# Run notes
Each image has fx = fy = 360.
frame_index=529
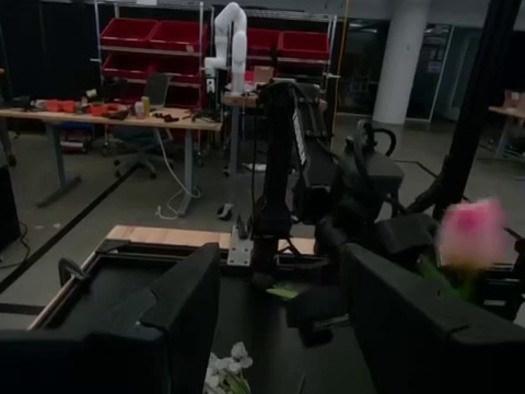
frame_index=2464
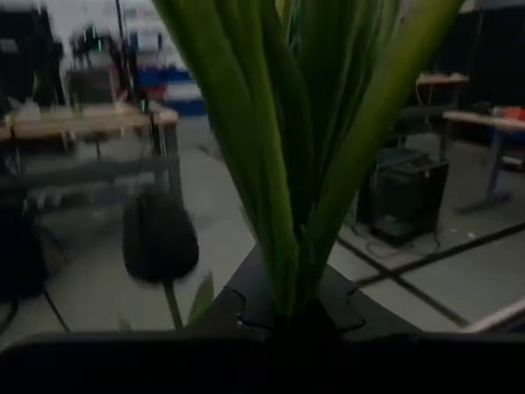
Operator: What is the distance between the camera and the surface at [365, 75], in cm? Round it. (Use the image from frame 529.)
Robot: 587
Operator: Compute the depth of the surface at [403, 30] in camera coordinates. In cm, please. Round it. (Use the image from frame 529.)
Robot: 550
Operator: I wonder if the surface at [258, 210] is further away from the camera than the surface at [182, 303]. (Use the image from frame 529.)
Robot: Yes.
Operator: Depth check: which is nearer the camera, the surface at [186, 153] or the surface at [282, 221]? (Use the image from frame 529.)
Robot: surface at [282, 221]
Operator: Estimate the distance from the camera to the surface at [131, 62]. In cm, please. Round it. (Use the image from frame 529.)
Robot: 383
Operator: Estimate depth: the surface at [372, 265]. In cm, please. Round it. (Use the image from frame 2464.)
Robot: 234
